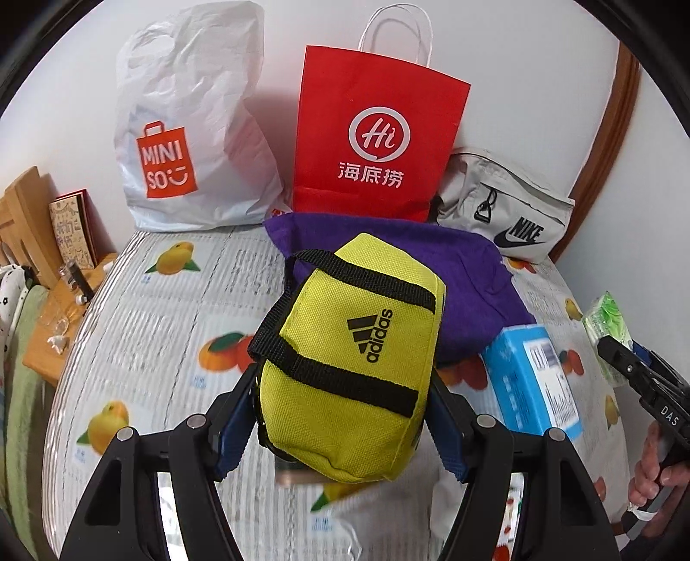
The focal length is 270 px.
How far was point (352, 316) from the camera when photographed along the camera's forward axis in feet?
0.353

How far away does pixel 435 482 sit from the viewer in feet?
0.640

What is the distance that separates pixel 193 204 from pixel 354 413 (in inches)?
12.88

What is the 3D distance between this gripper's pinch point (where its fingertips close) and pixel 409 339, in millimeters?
43

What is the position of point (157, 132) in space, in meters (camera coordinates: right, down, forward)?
(-0.208, -0.190, 0.202)

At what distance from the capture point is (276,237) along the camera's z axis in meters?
0.313

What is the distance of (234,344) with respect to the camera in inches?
10.04

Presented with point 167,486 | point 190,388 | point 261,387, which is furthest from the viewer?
point 190,388

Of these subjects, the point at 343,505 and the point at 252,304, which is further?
the point at 252,304

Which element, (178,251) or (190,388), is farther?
(178,251)

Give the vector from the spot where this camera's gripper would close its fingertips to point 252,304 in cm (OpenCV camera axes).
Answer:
(-9.9, -2.9, 15.9)

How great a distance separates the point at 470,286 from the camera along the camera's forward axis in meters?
0.370

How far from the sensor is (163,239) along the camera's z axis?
1.091ft

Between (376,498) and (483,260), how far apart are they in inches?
14.81

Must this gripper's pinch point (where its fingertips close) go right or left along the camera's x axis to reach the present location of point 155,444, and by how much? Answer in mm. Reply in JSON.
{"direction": "left", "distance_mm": 60}

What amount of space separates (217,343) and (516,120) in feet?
2.165

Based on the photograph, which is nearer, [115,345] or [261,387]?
[261,387]

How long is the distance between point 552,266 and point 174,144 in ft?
2.550

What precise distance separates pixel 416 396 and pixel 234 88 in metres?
0.321

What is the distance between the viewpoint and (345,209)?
0.406 m

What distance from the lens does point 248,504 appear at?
0.161m

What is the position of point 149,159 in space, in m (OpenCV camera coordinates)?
(-0.236, -0.173, 0.230)

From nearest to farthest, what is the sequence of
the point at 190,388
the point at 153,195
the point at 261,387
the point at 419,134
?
the point at 261,387 < the point at 190,388 < the point at 153,195 < the point at 419,134

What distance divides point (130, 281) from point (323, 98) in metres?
0.352

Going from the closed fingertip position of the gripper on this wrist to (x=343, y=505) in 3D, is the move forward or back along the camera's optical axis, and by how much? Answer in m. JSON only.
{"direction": "forward", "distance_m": 0.044}

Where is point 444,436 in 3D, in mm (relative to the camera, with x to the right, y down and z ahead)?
(35, 46, 77)

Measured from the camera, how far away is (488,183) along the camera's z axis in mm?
370
